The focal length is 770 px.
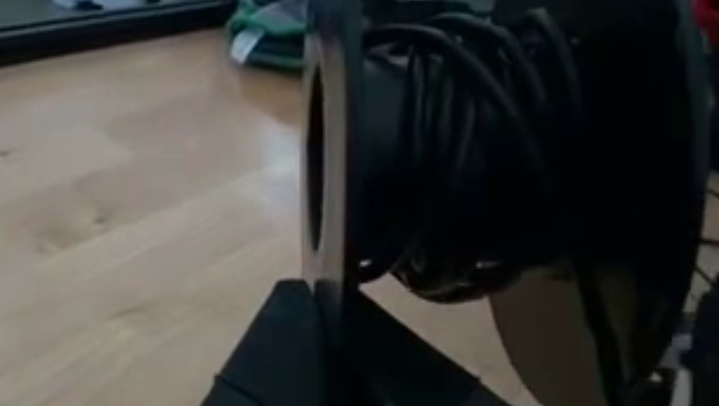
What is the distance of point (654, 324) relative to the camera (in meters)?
0.113

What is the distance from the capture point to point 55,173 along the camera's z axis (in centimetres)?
35.3

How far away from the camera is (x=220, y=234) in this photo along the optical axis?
34.5 centimetres

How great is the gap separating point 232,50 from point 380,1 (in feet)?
0.568

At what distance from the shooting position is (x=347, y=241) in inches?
3.69

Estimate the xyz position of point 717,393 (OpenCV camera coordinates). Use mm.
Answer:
(87, 47, 200)

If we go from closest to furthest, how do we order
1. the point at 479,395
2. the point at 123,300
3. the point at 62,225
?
the point at 479,395
the point at 123,300
the point at 62,225

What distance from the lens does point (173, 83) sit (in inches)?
18.87

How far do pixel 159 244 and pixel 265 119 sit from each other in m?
0.160

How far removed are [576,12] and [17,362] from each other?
210mm

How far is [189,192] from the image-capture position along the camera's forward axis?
1.218 ft

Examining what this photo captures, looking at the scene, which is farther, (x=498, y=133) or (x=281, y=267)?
(x=281, y=267)

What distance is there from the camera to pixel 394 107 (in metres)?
0.115

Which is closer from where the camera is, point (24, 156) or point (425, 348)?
point (425, 348)

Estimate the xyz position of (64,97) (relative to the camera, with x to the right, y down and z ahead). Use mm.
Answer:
(-171, -61, 423)

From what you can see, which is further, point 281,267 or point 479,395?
point 281,267

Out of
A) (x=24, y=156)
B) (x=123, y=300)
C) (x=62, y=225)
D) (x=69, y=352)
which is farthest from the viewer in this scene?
(x=24, y=156)

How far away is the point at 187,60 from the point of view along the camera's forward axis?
522 mm

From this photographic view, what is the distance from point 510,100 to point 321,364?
0.055m

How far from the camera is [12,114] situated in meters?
0.390

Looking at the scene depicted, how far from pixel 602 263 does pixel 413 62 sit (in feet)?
0.137

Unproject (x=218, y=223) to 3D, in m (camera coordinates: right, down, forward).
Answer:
(-0.067, 0.009, 0.355)

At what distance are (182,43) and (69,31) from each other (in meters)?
0.093
